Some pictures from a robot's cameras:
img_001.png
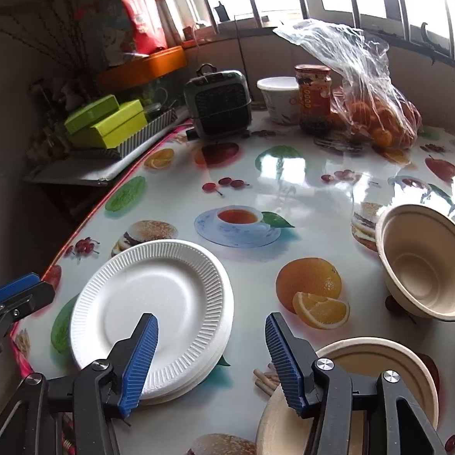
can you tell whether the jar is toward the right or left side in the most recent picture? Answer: right
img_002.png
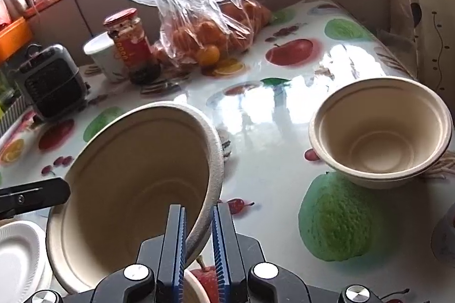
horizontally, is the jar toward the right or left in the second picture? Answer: left
